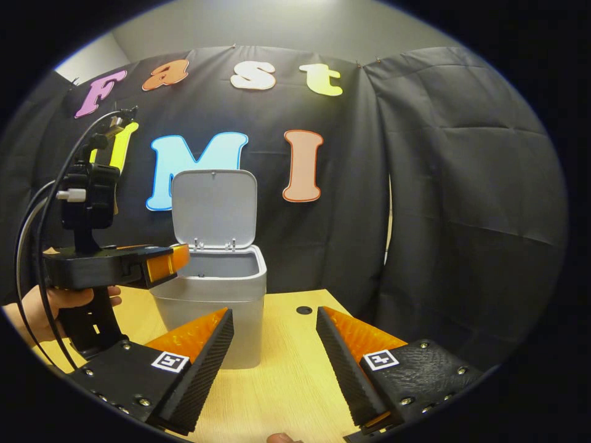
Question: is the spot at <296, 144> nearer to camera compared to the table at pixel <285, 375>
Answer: no

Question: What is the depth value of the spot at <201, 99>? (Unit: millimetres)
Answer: 529 mm

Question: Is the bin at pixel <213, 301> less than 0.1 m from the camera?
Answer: no

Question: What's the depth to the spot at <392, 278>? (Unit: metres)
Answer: 0.686 m

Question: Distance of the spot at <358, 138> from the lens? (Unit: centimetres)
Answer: 71.2 cm

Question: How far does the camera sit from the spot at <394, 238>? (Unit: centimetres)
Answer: 68.5 cm

